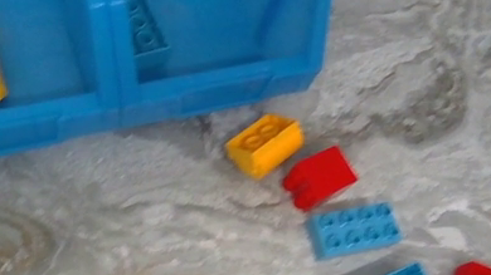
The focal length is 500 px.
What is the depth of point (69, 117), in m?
0.316
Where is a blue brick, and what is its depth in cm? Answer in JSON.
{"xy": [146, 29], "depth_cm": 39.2}
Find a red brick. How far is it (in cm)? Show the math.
Pixel: (319, 177)
Edges: (290, 194), (346, 160)
Size in pixels = √((346 − 290)² + (194 − 160)²) = 66 px
Physical size ≈ 4.8 cm
Depth = focal length × physical size / size in pixels = 500 × 4.8 / 66 = 36.4 cm
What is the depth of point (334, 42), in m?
0.446
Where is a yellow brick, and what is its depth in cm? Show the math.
Pixel: (263, 143)
Edges: (235, 165), (298, 121)
Size in pixels = √((298 − 235)² + (165 − 121)²) = 77 px
Physical size ≈ 5.6 cm
Depth = focal length × physical size / size in pixels = 500 × 5.6 / 77 = 36.4 cm
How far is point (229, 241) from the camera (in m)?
0.362
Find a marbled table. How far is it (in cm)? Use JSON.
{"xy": [19, 237], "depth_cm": 33.6}
